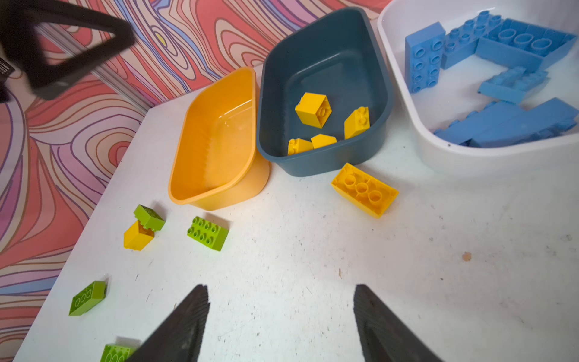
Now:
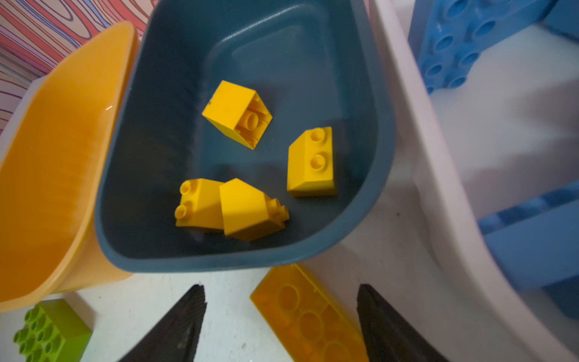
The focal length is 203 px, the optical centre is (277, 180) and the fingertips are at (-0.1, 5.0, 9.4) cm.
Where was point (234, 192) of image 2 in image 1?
[319, 139]
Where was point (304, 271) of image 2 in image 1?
[358, 168]
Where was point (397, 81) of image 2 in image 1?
[395, 81]
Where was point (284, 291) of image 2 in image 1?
[348, 177]
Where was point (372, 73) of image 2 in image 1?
[385, 79]
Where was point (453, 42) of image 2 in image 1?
[422, 65]
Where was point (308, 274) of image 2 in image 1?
[360, 170]
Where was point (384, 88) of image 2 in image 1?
[390, 83]
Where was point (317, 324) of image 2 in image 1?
[365, 186]
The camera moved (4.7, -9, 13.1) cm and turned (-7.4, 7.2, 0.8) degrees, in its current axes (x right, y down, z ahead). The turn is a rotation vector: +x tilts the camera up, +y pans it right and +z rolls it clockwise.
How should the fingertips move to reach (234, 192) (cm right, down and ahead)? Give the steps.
Same point in image 1: (319, 139)
Lens distortion: small, but non-square pixels can throw off triangulation
Depth ≈ 12.6 cm
Right of the camera = (x - centre x) * depth / focal length = (234 - 277) * 12.6 / 203 = -2.7 cm
Down from the camera = (y - centre y) * depth / focal length = (192 - 180) * 12.6 / 203 = 0.7 cm
From the fingertips = (right, down, depth) - fingertips = (-2.7, 0.7, 12.6) - (-0.1, 5.0, 9.4) = (-2.6, -4.3, 3.2) cm
Would the fingertips close on that exact spot? no
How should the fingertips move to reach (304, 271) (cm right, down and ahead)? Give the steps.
Same point in image 1: (358, 168)
Lens distortion: small
Without the rotation = (358, 168) rotated by (7.4, -7.2, -0.8) degrees = (330, 141)
Parallax in y = 141 - 271 = -130 px
Pixels from centre = 141 - 180 = -39 px
Depth = (focal length * move down - pixels from centre * move ahead) / parallax = (203 * (-9) - (-39) * 13.1) / (-130) = (-1827 - (-510.9)) / (-130) = -1316.1 / (-130) = 10.1 cm
Right of the camera ≈ 1.4 cm
Down from the camera ≈ 4.3 cm
From the fingertips = (right, down, depth) - fingertips = (1.4, 4.3, 10.1) - (-0.1, 5.0, 9.4) = (1.5, -0.7, 0.7) cm
Would the fingertips close on that exact spot? maybe
